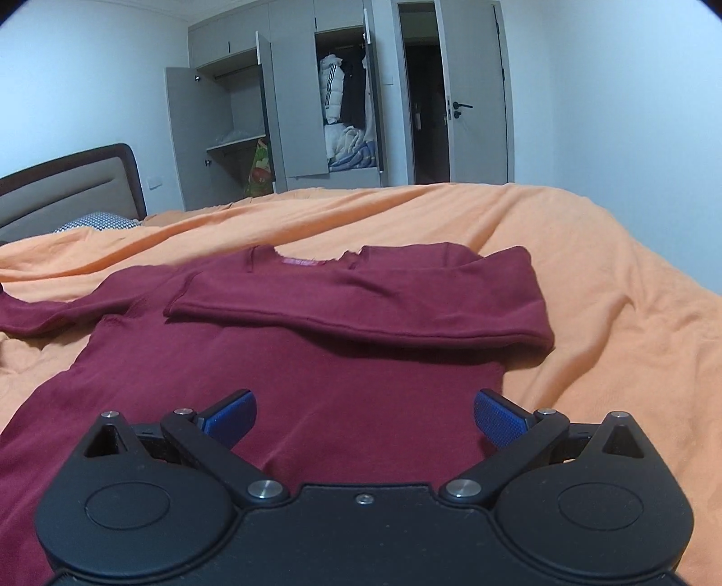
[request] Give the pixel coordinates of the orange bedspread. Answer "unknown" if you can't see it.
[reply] [609, 280]
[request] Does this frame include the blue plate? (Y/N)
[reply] N.
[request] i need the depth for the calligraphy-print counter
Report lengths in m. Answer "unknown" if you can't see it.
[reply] unknown
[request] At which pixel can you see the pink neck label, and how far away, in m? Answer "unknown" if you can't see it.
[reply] [301, 262], 0.42 m
